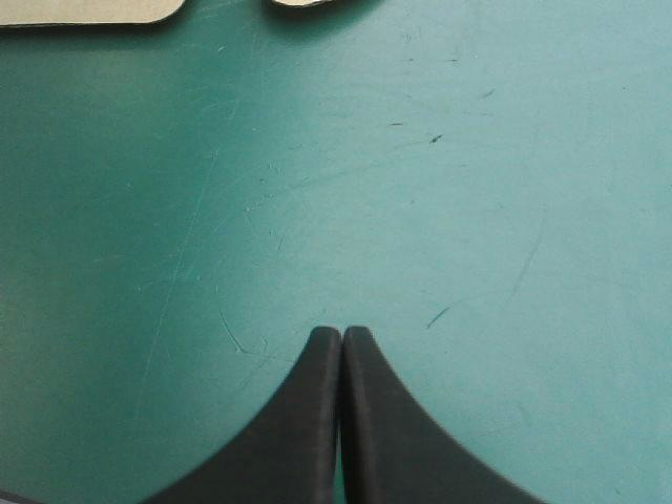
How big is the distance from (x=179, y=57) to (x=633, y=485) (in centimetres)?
25.4

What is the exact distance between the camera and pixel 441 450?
0.072 metres

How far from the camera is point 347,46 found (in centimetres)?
24.4

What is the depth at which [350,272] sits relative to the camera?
21.1cm

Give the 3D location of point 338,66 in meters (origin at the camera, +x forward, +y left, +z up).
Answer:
(0.241, -0.002, 0.075)

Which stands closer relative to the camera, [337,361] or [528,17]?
[337,361]

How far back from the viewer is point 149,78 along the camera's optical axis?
9.45 inches

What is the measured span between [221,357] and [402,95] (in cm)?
13.8

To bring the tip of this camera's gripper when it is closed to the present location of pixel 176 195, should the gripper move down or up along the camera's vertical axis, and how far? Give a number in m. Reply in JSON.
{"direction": "up", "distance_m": 0.046}

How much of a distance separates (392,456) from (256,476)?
0.018 m

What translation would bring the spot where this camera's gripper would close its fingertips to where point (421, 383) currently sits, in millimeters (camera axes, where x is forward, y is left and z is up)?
(74, -31, -27)

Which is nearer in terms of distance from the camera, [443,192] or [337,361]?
[337,361]

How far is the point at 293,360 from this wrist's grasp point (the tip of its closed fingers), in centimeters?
8.2

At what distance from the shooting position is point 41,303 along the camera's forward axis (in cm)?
20.9

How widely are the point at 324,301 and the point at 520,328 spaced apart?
0.251ft

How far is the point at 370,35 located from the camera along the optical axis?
24.6 cm

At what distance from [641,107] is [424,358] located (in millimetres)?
148

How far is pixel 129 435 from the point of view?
193 mm

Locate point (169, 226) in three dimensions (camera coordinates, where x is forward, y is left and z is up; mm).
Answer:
(218, 69, 1)

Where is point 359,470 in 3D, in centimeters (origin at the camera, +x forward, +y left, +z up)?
(7.0, -0.3, -3.3)

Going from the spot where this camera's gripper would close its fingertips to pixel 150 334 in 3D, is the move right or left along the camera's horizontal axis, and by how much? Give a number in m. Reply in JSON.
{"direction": "left", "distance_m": 0.074}

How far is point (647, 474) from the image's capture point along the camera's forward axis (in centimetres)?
18.5

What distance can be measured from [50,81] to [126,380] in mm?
142

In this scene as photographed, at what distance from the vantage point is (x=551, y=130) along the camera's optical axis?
0.751 feet
